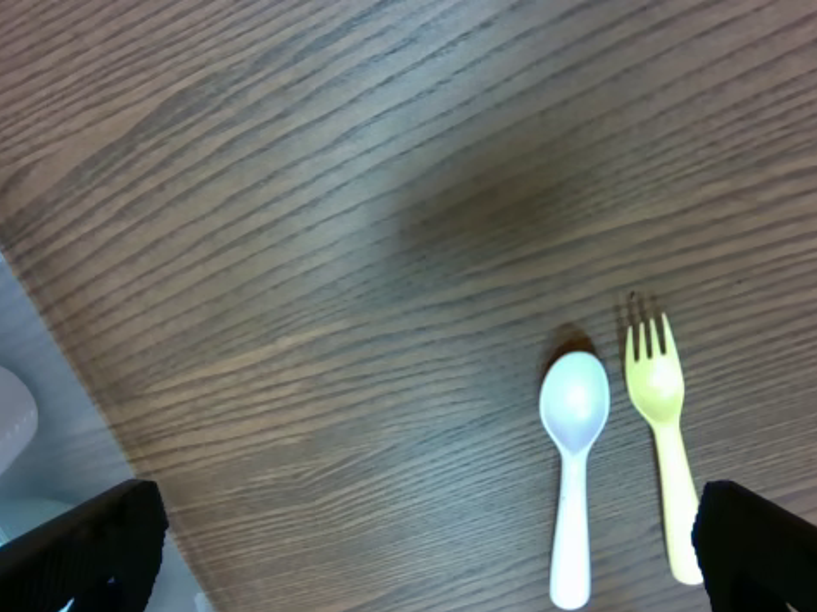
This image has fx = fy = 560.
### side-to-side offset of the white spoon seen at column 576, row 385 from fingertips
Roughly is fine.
Approximately 7 cm right.

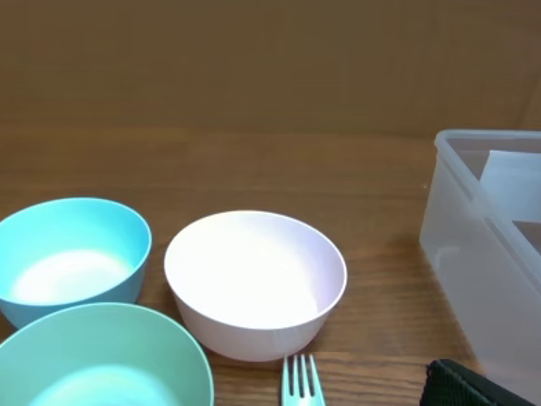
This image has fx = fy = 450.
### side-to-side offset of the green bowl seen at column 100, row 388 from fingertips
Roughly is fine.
Approximately 6 cm left.

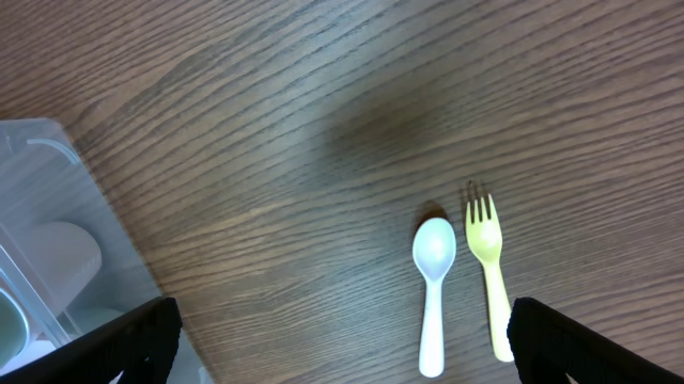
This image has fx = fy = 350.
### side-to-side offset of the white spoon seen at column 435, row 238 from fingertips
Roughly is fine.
Approximately 7 cm right.

